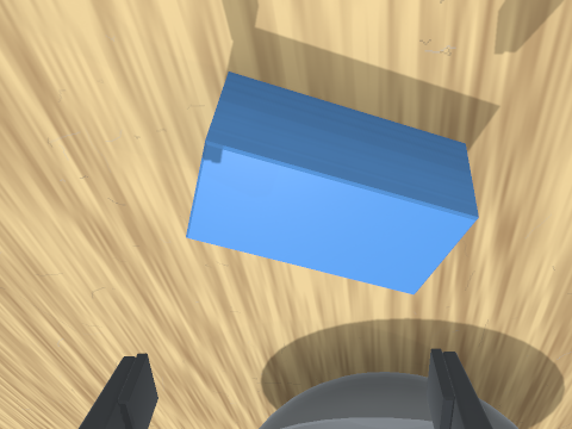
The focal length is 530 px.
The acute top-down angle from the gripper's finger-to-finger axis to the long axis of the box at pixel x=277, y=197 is 19 degrees.
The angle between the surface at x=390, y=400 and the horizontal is 60 degrees.
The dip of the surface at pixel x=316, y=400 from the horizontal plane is 56 degrees.
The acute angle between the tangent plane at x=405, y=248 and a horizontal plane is 0 degrees.
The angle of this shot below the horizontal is 42 degrees.
